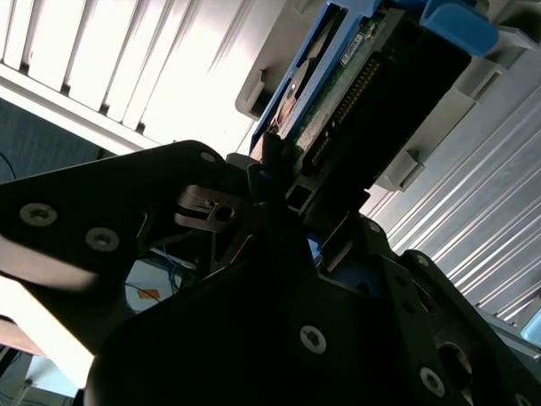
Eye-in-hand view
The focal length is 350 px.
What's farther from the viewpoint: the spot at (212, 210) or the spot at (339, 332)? The spot at (212, 210) lies farther out.
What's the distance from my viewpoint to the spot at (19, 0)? About 307 mm from the camera.
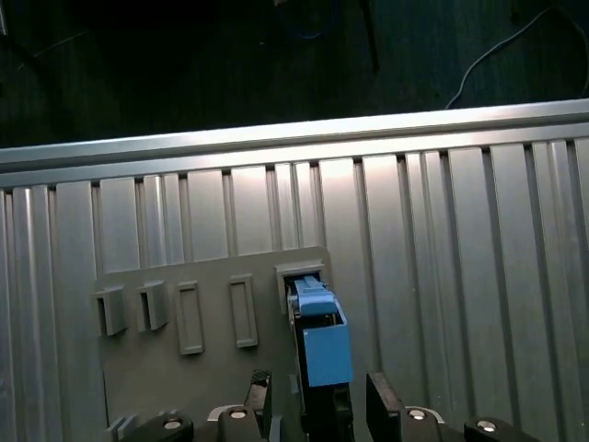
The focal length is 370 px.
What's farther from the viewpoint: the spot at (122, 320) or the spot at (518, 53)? The spot at (518, 53) lies farther out.
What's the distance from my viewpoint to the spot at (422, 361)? About 323 mm from the camera.
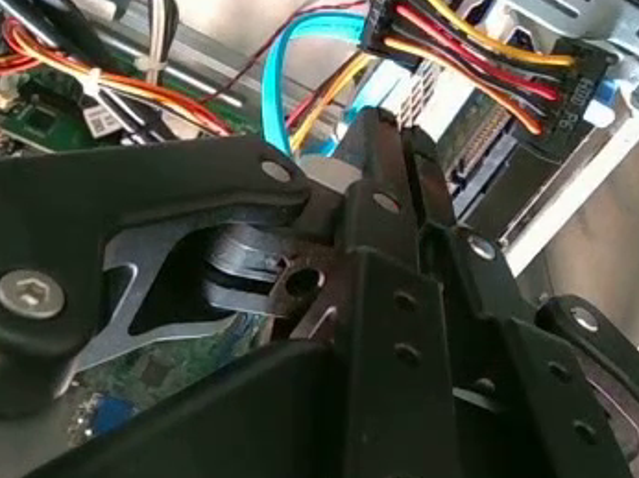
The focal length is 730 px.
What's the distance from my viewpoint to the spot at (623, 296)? About 261 mm from the camera.
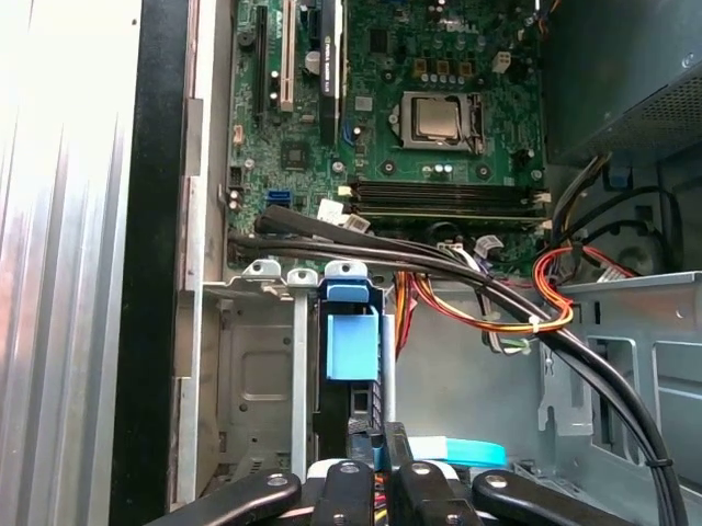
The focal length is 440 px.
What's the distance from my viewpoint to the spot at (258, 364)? About 331 mm from the camera.
